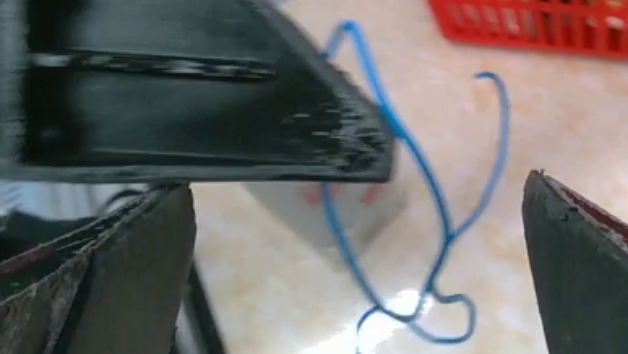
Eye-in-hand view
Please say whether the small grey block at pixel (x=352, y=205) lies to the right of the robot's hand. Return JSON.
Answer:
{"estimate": false}
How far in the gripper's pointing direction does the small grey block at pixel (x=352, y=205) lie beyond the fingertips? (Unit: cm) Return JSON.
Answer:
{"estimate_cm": 14.6}
